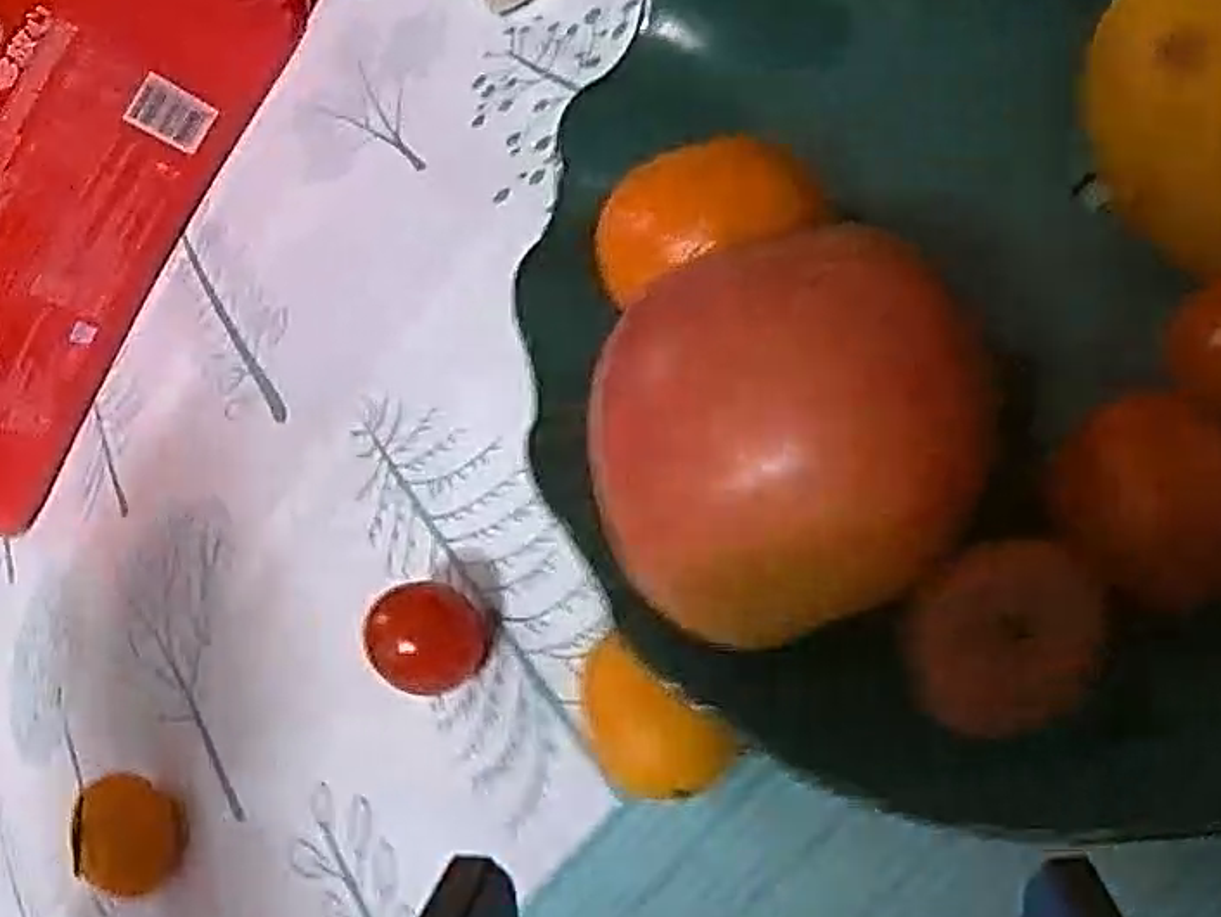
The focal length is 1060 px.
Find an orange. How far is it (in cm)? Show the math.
Location: (711, 194)
Edge pixels: (595, 251), (800, 162)
Size in pixels = √((800 - 595)² + (251 - 162)²) = 223 px
Actual size ≈ 4.3 cm
Distance from the camera = focal length × actual size / size in pixels = 1060 × 4.3 / 223 = 20.4 cm
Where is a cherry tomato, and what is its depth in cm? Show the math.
Location: (422, 632)
Edge pixels: (382, 594), (468, 680)
Size in pixels = √((468 - 382)² + (680 - 594)²) = 122 px
Actual size ≈ 2.8 cm
Distance from the camera = focal length × actual size / size in pixels = 1060 × 2.8 / 122 = 24.3 cm
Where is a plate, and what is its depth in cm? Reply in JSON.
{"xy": [846, 30], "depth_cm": 22.4}
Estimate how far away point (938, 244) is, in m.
0.201
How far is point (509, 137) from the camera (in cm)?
28.4
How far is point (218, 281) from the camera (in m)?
0.357
